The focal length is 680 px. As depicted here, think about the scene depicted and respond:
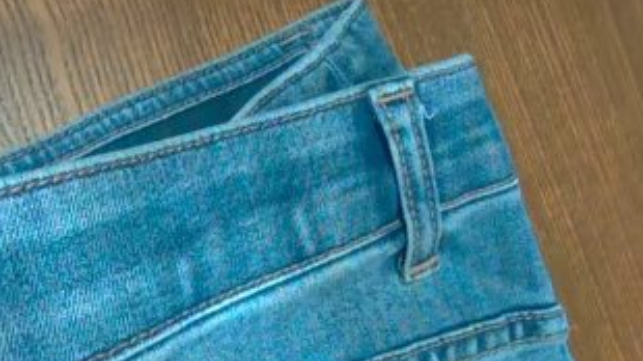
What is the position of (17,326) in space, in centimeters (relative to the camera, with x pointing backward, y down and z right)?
(-15.4, 3.4, -7.1)

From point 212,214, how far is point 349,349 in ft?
0.177

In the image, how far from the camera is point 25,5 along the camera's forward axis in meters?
0.183

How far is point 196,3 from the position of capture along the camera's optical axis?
20.7cm

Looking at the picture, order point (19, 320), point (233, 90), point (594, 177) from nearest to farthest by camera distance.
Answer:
point (19, 320) < point (233, 90) < point (594, 177)

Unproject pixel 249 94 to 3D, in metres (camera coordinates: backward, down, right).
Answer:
(-0.203, -0.025, -0.021)

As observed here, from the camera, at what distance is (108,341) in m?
0.162

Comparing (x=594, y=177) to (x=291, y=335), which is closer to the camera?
(x=291, y=335)

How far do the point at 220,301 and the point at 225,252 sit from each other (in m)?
0.013

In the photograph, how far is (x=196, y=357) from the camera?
0.557 feet

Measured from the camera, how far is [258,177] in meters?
0.189

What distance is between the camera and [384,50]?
233 mm

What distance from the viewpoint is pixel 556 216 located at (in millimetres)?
268

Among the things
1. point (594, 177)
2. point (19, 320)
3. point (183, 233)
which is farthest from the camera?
point (594, 177)

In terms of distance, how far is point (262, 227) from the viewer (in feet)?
0.615

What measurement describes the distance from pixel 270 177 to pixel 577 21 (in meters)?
0.174

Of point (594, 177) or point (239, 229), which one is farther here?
point (594, 177)

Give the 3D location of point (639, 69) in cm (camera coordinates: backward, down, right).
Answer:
(-31.0, -5.0, 14.5)

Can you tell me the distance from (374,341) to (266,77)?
0.085 metres

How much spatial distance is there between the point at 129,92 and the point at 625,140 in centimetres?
21.5

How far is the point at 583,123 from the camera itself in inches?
11.21

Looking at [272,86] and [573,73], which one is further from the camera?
[573,73]

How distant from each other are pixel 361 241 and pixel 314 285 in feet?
0.069
